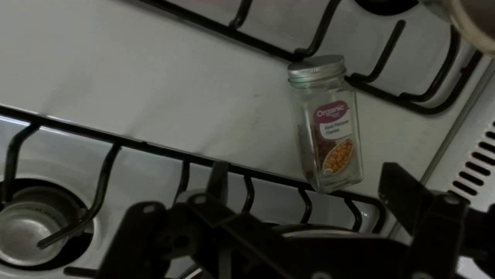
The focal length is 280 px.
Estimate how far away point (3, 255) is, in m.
0.253
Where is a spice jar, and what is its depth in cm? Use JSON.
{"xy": [322, 93], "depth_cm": 20.2}
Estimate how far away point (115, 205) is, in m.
0.272
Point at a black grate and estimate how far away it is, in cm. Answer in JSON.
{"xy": [38, 121], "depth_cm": 21.6}
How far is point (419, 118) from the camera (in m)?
0.280
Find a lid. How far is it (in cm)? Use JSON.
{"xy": [320, 67], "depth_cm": 19.5}
